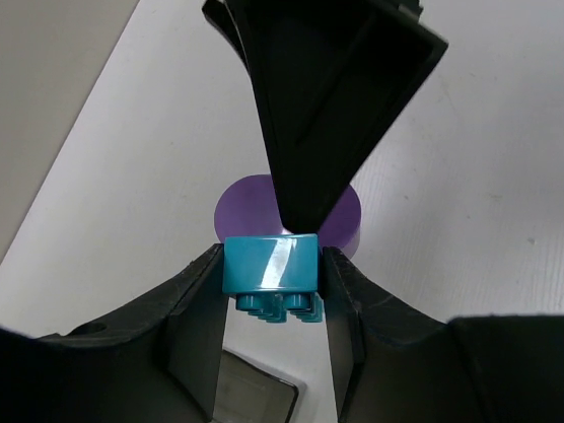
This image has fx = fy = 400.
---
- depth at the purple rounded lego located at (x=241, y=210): 7 inches
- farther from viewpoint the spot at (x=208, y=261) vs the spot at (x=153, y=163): The spot at (x=153, y=163)
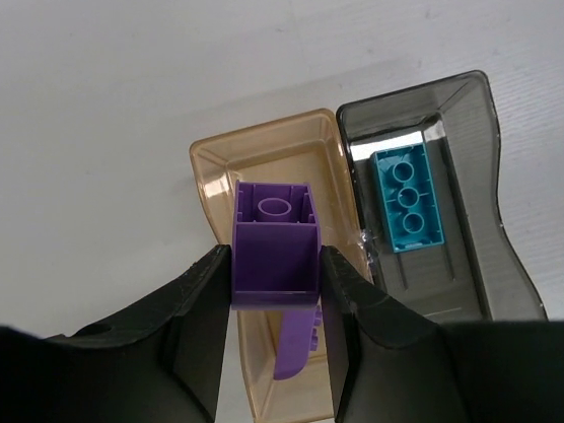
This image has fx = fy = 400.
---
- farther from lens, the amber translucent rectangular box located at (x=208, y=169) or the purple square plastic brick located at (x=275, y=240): The amber translucent rectangular box
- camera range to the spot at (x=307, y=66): 11 inches
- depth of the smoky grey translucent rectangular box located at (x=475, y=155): 10 inches
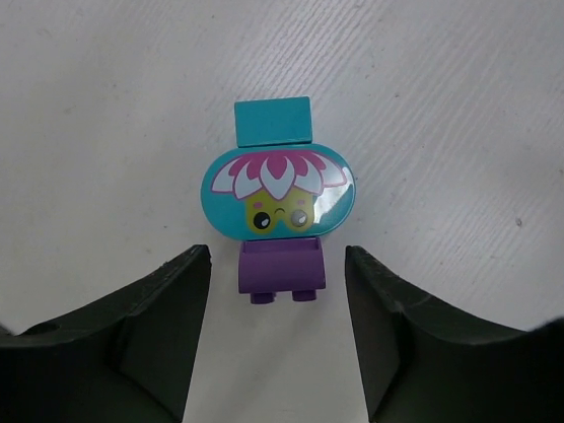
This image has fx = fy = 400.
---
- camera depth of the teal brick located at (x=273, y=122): 6 inches
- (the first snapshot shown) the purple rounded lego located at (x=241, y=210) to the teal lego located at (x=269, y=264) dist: 2 inches
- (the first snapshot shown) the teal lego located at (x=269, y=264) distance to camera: 5 inches
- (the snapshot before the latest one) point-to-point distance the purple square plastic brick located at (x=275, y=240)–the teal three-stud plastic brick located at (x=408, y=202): 5 inches
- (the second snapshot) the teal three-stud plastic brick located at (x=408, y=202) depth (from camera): 10 inches
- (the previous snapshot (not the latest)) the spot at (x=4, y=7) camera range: 12 inches
